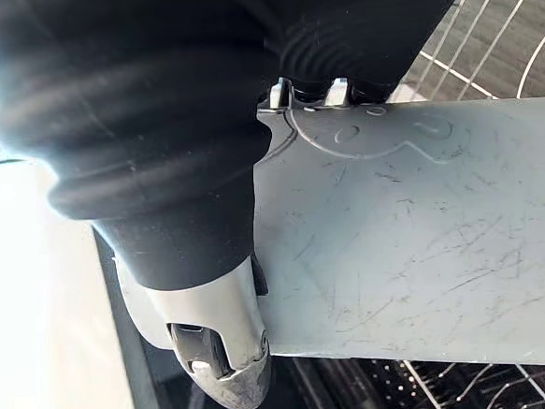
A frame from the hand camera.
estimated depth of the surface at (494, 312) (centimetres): 7.7
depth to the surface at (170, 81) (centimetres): 4.4
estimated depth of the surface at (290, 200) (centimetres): 8.6
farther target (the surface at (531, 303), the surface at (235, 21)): surface at (531, 303)
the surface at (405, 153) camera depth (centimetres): 8.7
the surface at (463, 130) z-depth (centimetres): 8.7
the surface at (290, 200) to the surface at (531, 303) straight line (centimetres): 7.2
